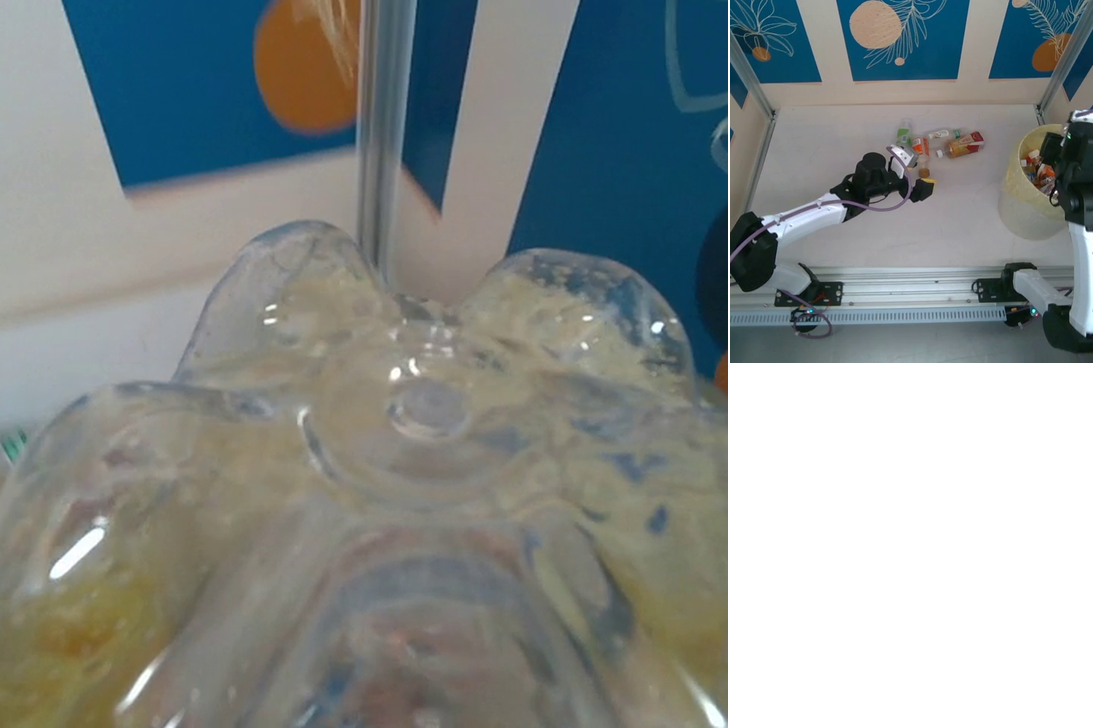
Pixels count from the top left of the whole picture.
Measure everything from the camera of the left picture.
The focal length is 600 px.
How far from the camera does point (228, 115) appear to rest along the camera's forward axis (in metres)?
0.580

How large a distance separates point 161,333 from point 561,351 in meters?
0.539

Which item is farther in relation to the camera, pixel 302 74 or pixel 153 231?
pixel 153 231

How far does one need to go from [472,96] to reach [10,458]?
0.488 m

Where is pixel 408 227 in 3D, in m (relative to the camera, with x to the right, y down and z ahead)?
(0.051, -0.156, 0.677)

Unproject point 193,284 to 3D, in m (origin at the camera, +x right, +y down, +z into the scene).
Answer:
(-0.199, -0.093, 0.699)

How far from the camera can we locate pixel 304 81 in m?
0.582

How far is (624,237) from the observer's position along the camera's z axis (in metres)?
0.365

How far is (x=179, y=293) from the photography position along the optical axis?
0.689 meters

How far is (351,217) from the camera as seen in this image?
2.409ft

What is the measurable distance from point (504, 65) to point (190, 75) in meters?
0.284

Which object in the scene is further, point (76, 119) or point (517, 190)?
point (76, 119)

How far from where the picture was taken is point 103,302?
0.675 meters

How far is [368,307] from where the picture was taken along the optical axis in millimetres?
191

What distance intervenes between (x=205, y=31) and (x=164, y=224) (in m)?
0.205

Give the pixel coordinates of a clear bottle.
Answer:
(422, 500)

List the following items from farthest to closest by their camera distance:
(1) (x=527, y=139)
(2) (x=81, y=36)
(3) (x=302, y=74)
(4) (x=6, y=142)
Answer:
(3) (x=302, y=74)
(4) (x=6, y=142)
(2) (x=81, y=36)
(1) (x=527, y=139)

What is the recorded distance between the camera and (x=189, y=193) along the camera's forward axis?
0.627 m
